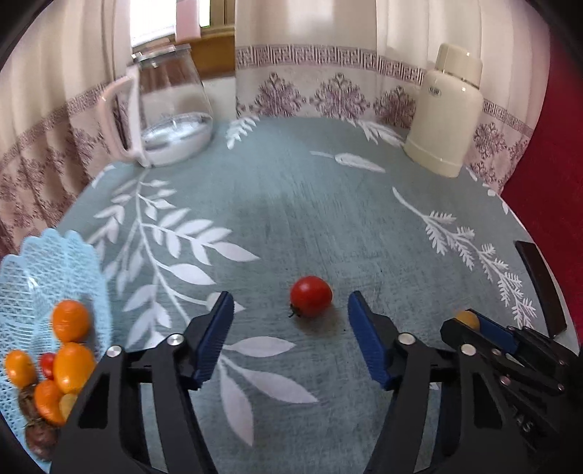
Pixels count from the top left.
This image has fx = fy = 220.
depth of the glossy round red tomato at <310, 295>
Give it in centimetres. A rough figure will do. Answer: 14
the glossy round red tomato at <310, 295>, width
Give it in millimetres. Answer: 30
